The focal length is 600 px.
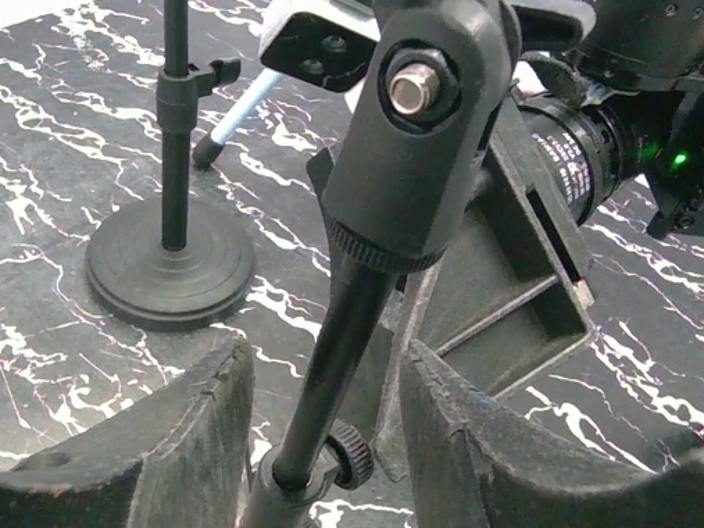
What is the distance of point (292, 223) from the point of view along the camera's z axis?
1.542 ft

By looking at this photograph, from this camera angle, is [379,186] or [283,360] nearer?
[379,186]

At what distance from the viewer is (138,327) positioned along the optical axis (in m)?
0.370

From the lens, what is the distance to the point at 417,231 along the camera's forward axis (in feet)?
0.324

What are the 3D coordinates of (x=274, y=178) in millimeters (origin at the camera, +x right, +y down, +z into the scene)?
(-65, -71, 500)

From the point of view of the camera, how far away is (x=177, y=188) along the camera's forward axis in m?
0.357

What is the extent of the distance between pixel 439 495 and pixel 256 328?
0.311 meters

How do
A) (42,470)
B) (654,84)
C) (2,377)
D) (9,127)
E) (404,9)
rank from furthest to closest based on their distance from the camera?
(9,127) > (2,377) > (654,84) > (404,9) > (42,470)

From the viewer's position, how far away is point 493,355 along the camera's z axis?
7.61 inches

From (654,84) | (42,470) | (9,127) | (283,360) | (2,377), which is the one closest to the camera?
(42,470)

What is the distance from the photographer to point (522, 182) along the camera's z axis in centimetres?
19.2

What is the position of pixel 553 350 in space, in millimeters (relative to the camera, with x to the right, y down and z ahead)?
(65, 28, 195)

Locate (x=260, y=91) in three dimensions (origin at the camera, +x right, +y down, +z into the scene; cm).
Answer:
(-6.9, -12.9, 44.9)

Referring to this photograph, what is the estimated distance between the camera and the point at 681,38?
0.706 feet

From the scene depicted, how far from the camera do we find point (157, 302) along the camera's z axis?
1.210 feet

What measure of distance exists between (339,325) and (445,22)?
60 millimetres

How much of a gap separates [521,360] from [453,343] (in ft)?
0.089

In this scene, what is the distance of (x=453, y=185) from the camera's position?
96 mm

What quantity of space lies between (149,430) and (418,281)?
111mm

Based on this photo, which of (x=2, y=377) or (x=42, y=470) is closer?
(x=42, y=470)

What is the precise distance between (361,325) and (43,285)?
0.325 metres

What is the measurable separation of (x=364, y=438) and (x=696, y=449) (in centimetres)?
32.8

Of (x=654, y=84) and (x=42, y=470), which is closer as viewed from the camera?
(x=42, y=470)
